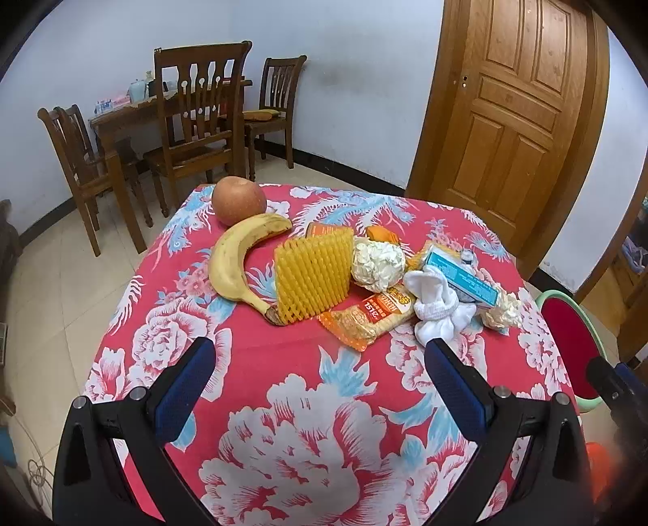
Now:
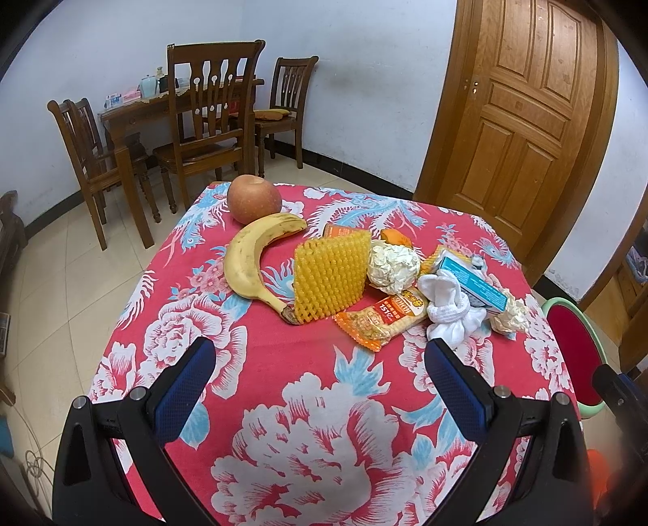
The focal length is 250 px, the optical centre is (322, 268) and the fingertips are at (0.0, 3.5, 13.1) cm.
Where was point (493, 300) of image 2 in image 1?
[483, 295]
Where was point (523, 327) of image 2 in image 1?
[515, 322]
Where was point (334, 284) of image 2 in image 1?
[317, 283]
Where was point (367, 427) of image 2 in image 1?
[354, 428]
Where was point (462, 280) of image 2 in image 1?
[449, 276]
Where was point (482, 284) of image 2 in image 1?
[471, 279]
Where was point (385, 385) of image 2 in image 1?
[372, 385]
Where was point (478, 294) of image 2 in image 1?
[467, 289]
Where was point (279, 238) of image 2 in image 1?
[264, 239]
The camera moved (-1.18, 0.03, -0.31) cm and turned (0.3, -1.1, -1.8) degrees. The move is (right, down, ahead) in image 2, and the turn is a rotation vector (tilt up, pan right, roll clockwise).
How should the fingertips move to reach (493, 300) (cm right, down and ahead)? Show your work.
Match in image 1: (483, 295)
Lens distortion: too large to triangulate
Depth ≈ 21.2 cm
Right of the camera ≈ 17.6 cm
Down from the camera ≈ 3.3 cm
From the fingertips = (right, down, depth) − fingertips = (17.6, 3.3, 21.2) − (0.0, 3.5, 13.1) = (17.6, -0.2, 8.1) cm
Is that point where the fingertips would close? no
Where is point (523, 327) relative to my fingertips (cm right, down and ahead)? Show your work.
Match in image 1: (515, 322)
Lens distortion: too large to triangulate
Depth ≈ 20.8 cm
Right of the camera ≈ 22.7 cm
Down from the camera ≈ 6.7 cm
From the fingertips = (right, down, depth) − fingertips = (22.7, 6.7, 20.8) − (0.0, 3.5, 13.1) = (22.7, 3.2, 7.7) cm
Is that point where the fingertips would close? no
